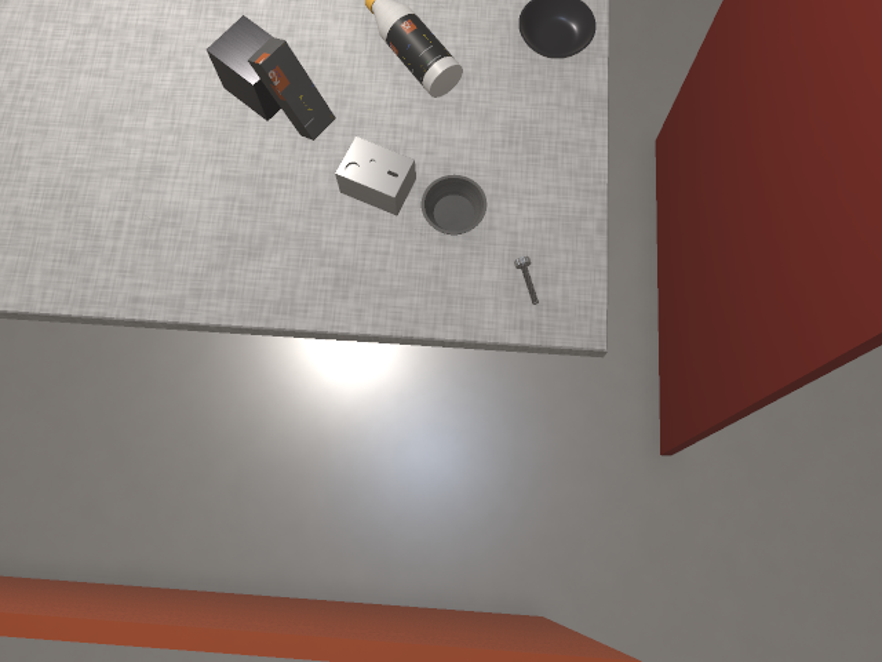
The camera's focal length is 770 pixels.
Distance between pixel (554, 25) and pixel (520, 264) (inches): 13.7
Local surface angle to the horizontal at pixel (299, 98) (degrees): 59
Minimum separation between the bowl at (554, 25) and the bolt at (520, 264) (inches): 10.6
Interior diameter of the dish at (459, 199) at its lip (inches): 2.8
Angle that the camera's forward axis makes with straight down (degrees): 18
